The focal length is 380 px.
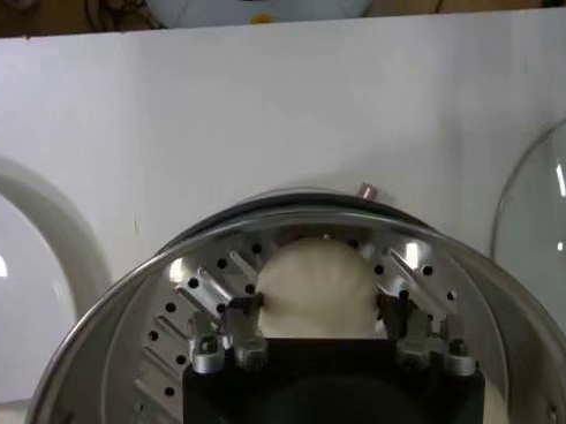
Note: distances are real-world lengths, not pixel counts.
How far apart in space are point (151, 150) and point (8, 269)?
186 millimetres

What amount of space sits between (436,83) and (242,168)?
8.39 inches

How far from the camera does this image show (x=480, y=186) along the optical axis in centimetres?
38.4

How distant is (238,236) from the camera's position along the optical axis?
0.244 metres

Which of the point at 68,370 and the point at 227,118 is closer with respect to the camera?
the point at 68,370

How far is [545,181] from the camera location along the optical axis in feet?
1.253

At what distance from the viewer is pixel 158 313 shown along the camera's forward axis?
250mm

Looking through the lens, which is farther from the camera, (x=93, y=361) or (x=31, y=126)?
(x=31, y=126)

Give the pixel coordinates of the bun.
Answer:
(317,286)

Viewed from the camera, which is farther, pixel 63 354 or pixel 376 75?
pixel 376 75

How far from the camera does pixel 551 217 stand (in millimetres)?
387

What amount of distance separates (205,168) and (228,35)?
0.430ft

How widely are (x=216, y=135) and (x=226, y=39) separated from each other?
92 millimetres

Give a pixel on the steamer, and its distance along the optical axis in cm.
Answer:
(137, 333), 24.7 cm

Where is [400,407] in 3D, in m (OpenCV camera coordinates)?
(0.039, 0.065, 0.123)

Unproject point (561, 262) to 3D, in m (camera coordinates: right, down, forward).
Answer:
(0.304, 0.054, 0.392)

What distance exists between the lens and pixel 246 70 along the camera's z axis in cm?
37.1

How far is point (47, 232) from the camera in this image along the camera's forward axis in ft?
1.278

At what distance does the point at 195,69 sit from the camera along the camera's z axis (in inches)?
14.58
